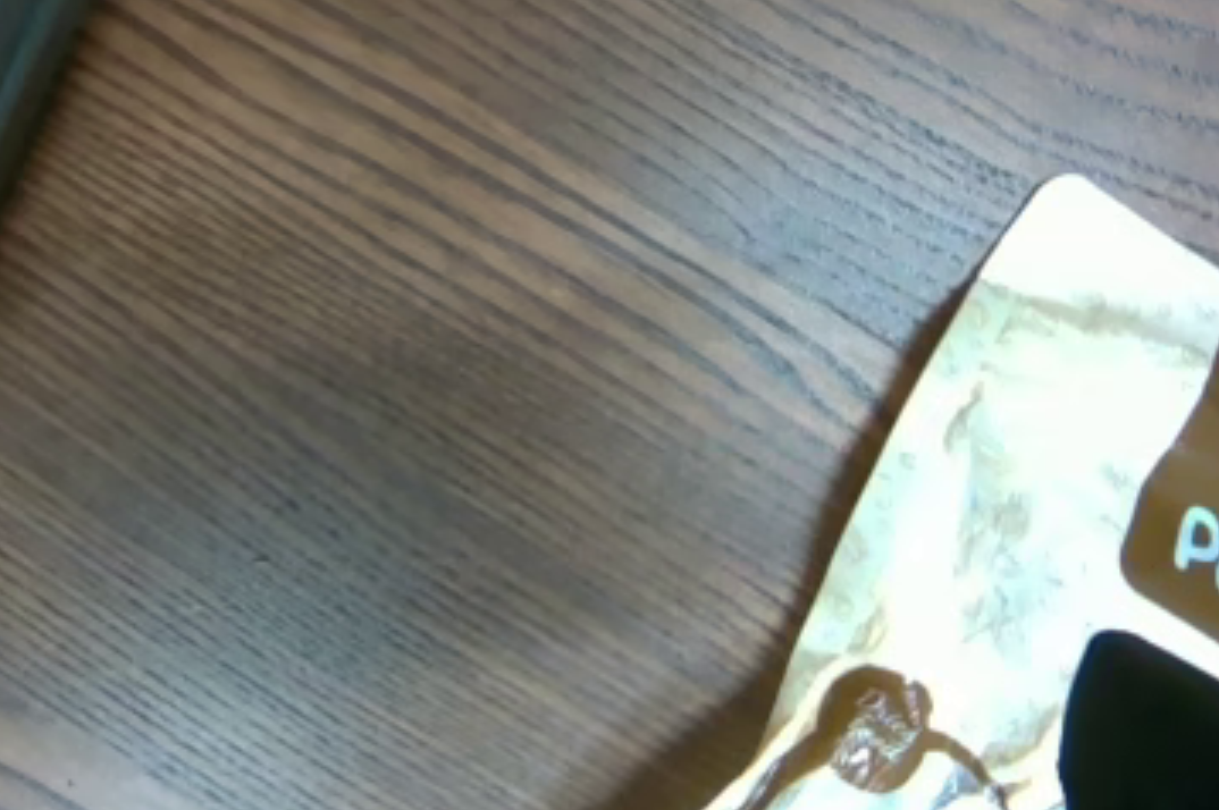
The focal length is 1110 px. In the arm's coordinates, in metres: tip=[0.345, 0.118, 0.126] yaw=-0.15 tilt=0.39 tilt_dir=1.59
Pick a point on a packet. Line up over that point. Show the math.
Packet: at (1159, 474)
Spot straight below the gripper: (504, 427)
Gap right in the picture: about 0.119 m
Gap up in the picture: about -0.002 m
Picture right, in the arm's axes = (cos(yaw), sin(yaw)) = (cos(-0.15), sin(-0.15)) = (0.989, -0.149)
Picture up, in the arm's axes = (-sin(yaw), cos(yaw)) = (0.149, 0.989)
Move = gap right * picture right + gap up * picture up = 0.119 * (0.989, -0.149) + (-0.002) * (0.149, 0.989) = (0.117, -0.020) m
Target = tip + move = (0.345, 0.118) + (0.117, -0.020) = (0.462, 0.098) m
Length of the move = sqrt(0.117^2 + (-0.020)^2) = 0.119 m
Lined up to begin with (within 0.02 m)? 0.119 >= 0.02, so no
